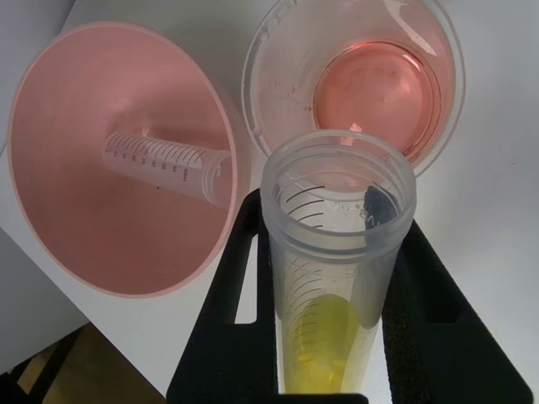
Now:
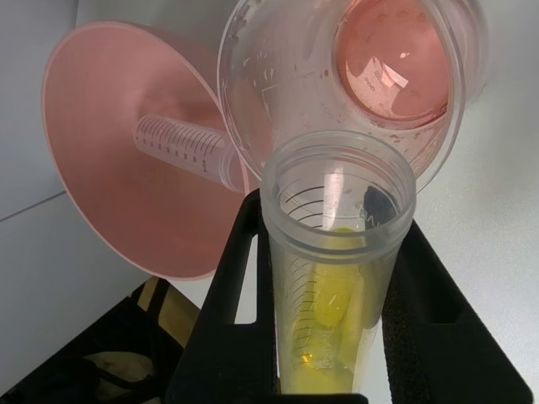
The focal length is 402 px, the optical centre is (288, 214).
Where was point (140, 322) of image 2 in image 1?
[21, 403]
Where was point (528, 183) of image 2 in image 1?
[474, 222]
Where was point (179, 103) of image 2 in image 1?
[155, 127]
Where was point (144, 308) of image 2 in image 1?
[26, 390]
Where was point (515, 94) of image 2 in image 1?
[464, 145]
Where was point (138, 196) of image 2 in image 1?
[93, 213]
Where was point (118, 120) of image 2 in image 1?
[88, 132]
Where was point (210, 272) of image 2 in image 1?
[174, 287]
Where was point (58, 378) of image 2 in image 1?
out of view
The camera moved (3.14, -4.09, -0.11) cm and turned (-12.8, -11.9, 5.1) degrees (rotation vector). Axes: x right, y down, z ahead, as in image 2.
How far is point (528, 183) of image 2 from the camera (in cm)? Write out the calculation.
Same point in image 1: (474, 222)
Lens distortion: small
With the camera's turn undone = (474, 222) rotated by (12.8, 11.9, -5.1) degrees = (591, 102)
Disparity in y = 102 - 183 = -81 px
Pixels from centre = 102 - 214 = -112 px
Depth = (focal length * move down - pixels from centre * move ahead) / disparity = (402 * (-4.09) - (-112) * (-0.11)) / (-81) = (-1644.18 - 12.32) / (-81) = -1656.5 / (-81) = 20.5 cm
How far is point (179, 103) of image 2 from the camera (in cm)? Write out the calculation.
Same point in image 1: (155, 127)
Lens distortion: small
With the camera's turn undone = (155, 127) rotated by (12.8, 11.9, -5.1) degrees = (226, 43)
Disparity in y = 43 - 103 = -60 px
Pixels from centre = 43 - 214 = -171 px
Depth = (focal length * move down - pixels from centre * move ahead) / disparity = (402 * (-4.09) - (-171) * (-0.11)) / (-60) = (-1644.18 - 18.81) / (-60) = -1662.99 / (-60) = 27.7 cm
